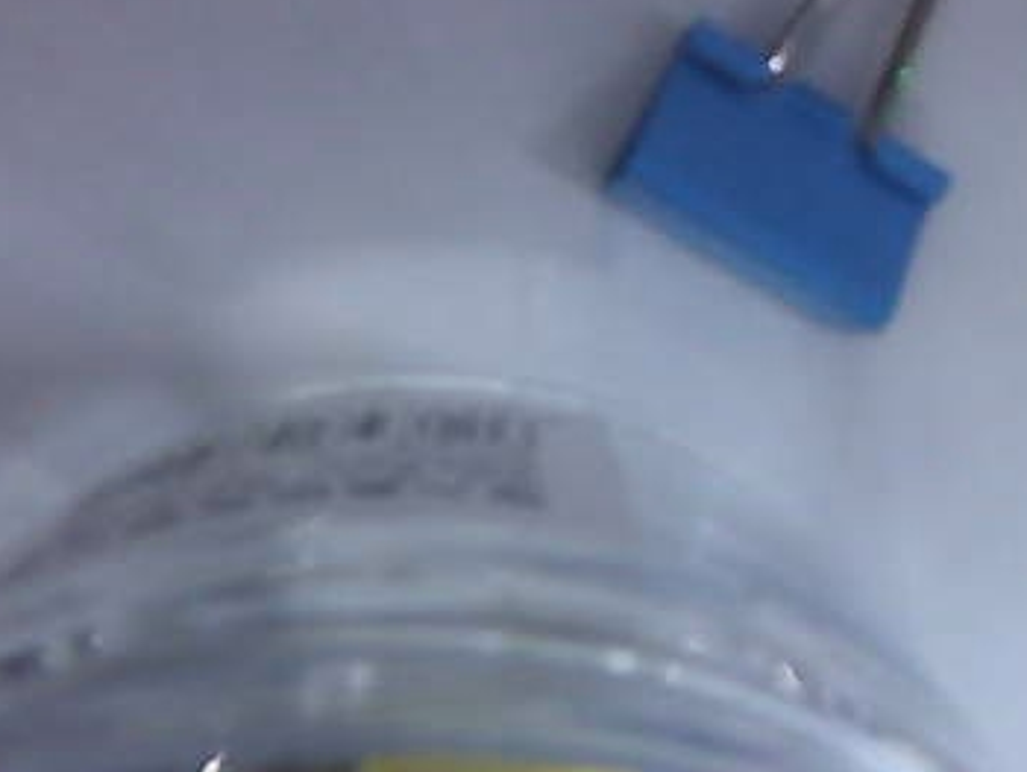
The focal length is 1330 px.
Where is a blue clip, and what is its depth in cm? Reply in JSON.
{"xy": [749, 162], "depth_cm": 10.9}
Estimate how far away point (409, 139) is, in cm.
11.3
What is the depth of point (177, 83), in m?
0.11
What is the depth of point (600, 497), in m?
0.12
